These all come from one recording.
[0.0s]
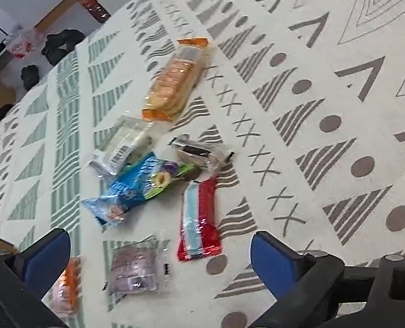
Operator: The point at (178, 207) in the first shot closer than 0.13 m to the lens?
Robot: No.
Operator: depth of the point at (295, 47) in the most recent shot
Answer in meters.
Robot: 0.304
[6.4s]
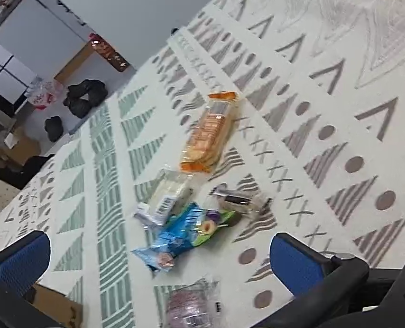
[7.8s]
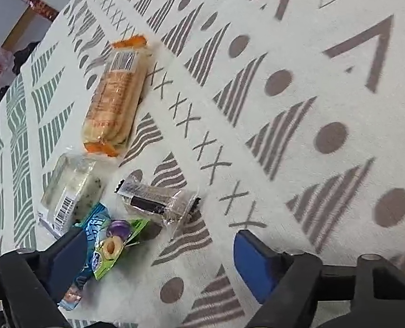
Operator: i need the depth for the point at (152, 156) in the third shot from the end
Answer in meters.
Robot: 0.330
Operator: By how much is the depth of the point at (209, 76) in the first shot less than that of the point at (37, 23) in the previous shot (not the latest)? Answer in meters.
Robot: 1.981
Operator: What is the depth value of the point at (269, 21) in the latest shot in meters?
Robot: 0.208
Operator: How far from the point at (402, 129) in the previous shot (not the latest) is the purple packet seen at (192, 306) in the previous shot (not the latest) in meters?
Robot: 0.225
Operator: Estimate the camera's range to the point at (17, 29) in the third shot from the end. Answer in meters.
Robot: 2.339
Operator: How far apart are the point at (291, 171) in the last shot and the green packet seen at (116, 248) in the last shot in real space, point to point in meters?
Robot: 0.113
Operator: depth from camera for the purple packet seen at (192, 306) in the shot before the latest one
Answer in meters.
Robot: 0.276
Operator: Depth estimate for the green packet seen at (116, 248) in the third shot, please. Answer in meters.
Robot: 0.208
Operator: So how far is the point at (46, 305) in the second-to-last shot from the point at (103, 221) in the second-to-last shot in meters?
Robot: 0.157
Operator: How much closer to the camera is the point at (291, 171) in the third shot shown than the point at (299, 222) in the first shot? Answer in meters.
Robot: 0.055
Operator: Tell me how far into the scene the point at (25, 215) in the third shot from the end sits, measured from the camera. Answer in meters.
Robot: 0.419
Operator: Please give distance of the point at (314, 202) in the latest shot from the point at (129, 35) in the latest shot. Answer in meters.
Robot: 0.253
